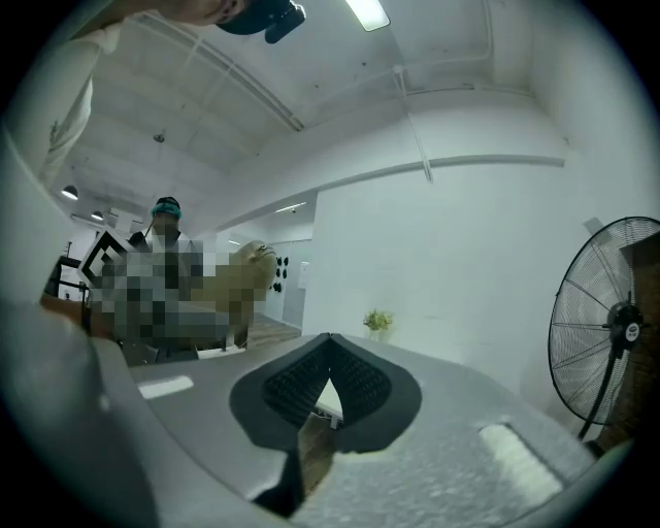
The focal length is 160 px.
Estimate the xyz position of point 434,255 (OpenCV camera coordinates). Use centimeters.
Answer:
(65.1, -3.6, 87.3)

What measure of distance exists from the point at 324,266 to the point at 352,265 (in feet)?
0.839

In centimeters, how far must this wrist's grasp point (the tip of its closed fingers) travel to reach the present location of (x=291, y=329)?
400.5

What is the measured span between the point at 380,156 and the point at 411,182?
380 mm

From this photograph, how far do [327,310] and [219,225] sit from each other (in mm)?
3202

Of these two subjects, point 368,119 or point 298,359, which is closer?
point 298,359

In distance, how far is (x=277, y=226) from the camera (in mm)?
4328

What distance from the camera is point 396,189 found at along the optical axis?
1.087 meters

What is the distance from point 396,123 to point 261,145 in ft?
8.329

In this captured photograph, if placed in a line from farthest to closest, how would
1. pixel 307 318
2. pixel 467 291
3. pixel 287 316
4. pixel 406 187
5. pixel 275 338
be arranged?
pixel 287 316, pixel 275 338, pixel 307 318, pixel 406 187, pixel 467 291

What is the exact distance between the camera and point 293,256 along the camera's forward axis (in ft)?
13.229

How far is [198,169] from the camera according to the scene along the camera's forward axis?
9.514 feet

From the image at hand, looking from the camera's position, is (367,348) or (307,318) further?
(307,318)

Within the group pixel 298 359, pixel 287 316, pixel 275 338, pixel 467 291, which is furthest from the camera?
pixel 287 316

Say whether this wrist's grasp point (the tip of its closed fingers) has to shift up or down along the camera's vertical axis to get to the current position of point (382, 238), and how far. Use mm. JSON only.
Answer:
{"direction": "up", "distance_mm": 213}

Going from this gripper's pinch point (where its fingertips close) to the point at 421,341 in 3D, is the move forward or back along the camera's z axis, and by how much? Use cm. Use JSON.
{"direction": "forward", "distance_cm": 70.6}

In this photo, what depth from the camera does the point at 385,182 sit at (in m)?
1.149

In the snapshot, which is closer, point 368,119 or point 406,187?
point 406,187

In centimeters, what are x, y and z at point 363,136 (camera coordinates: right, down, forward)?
(32.6, -123.8, 129.6)

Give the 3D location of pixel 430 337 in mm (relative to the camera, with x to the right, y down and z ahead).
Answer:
(599, 461, 789)

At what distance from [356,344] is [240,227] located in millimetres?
5246

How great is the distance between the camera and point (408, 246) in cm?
97.2

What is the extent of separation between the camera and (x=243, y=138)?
7.340ft

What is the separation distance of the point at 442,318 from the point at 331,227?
42.32 inches

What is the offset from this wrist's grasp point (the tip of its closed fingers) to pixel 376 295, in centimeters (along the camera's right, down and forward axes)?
(32.1, 18.2, 91.8)

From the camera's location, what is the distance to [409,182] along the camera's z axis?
1038 mm

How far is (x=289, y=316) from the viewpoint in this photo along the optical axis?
378.2 centimetres
